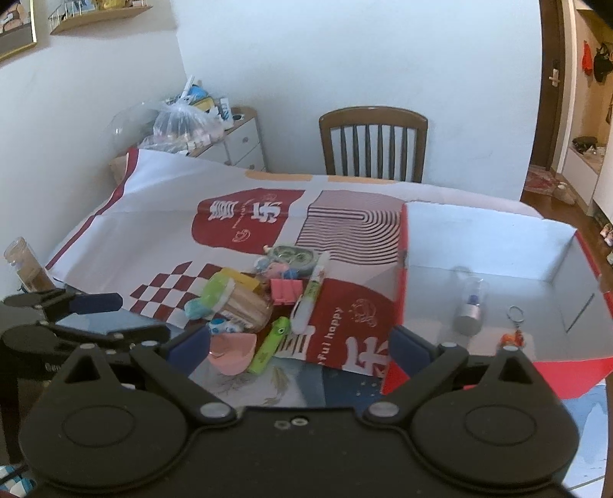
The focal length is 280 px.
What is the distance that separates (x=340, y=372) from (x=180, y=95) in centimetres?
125.7

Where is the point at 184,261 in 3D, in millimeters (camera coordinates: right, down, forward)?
(-205, 0, 479)

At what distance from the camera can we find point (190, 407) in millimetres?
55

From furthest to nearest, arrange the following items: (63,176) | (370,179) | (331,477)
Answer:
(63,176) → (370,179) → (331,477)

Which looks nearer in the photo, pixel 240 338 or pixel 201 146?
pixel 240 338

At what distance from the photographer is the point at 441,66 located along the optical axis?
0.814 m

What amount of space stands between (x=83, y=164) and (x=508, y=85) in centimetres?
161.9

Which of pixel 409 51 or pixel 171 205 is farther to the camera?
pixel 409 51

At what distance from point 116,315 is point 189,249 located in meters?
0.184

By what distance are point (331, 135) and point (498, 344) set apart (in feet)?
3.401

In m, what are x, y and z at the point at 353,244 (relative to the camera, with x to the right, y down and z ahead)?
(0.085, -0.027, 0.446)

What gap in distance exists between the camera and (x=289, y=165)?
4.409 feet

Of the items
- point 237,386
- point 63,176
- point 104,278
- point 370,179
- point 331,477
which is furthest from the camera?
point 63,176

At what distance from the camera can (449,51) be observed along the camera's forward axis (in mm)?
756

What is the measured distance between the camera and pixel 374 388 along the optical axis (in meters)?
0.280

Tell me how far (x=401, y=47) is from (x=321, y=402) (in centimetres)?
117.2

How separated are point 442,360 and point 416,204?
295mm

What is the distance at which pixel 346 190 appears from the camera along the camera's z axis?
0.577 meters

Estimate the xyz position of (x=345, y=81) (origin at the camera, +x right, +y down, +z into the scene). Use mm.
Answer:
(186, -736, 988)

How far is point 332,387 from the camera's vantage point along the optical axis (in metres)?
0.288

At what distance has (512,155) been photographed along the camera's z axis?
3.073ft

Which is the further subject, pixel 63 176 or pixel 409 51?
pixel 409 51

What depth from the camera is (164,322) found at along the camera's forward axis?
37.6 centimetres
